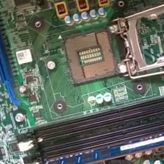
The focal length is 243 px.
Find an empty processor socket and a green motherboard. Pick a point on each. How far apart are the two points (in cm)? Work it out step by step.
Empty processor socket: at (92, 55), depth ≈ 21.6 cm
Green motherboard: at (55, 85), depth ≈ 22.0 cm
Offset in the image plane ≈ 4.3 cm
Depth offset = 22.0 − 21.6 = 0.4 cm
Straight-line distance = √(offset in the image plane² + depth offset²) = √(4.3² + 0.4²) = 4.3 cm
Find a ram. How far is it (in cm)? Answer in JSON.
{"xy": [116, 151], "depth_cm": 20.3}
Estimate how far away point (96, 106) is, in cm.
22.3
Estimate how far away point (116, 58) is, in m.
0.22
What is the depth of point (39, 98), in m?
0.22
